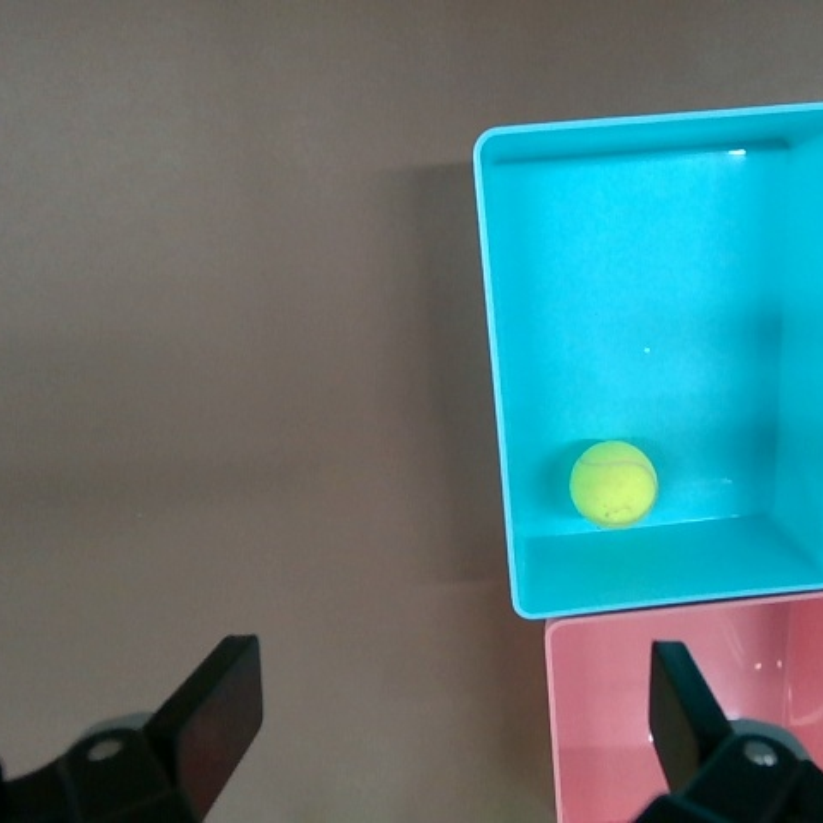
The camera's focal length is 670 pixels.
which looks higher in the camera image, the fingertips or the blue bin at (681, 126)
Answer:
the blue bin at (681, 126)
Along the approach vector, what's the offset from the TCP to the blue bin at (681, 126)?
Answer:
approximately 25.6 centimeters
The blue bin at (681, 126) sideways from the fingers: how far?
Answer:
right 11.9 centimeters
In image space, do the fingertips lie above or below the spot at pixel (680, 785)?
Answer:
above
